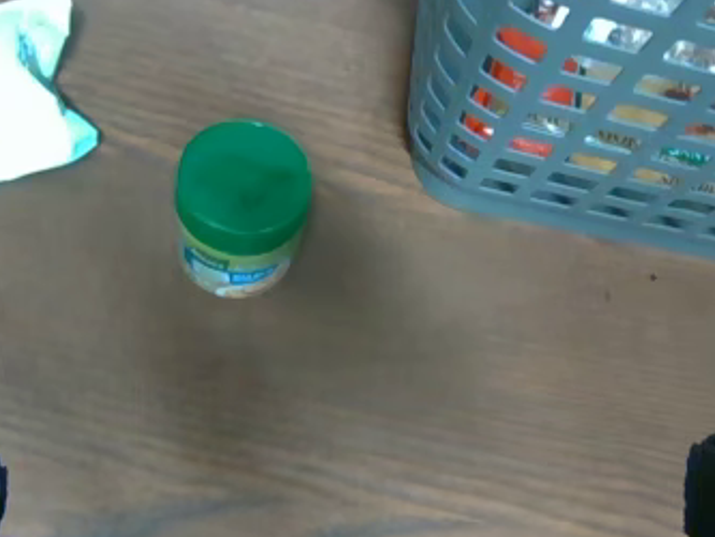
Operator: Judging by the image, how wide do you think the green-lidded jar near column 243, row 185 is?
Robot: around 2.4 inches
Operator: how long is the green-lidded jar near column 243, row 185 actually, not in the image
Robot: around 3.7 inches
